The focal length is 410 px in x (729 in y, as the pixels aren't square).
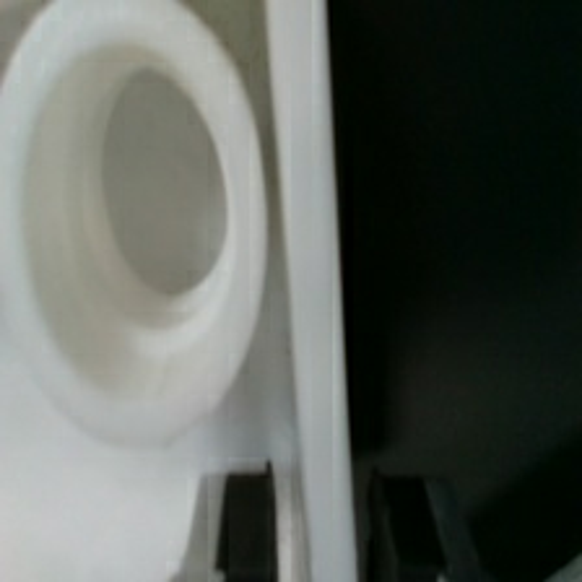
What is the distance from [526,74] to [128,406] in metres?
0.087

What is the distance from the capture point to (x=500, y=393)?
97 millimetres

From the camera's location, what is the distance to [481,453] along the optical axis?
0.326 ft

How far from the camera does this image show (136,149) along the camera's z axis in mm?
80

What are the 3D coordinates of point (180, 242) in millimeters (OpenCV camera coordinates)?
(-23, -5, 84)

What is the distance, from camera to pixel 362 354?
92 millimetres

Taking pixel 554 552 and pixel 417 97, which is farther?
pixel 554 552

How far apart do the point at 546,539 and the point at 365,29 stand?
8.6 centimetres

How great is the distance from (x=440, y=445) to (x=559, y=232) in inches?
1.50

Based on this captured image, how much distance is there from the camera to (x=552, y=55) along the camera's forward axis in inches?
3.39

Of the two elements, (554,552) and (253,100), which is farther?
(554,552)

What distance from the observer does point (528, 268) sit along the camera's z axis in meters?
0.093

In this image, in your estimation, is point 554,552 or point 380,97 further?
point 554,552

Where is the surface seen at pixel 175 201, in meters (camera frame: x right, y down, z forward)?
(-0.024, -0.010, 0.082)

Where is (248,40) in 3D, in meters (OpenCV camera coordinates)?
(-0.009, -0.026, 0.078)

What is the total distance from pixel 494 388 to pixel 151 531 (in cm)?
8.2

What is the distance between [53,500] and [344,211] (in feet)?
0.238

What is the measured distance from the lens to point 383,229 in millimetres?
88

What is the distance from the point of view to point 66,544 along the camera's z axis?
0.302 feet

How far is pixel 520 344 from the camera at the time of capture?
0.096 meters
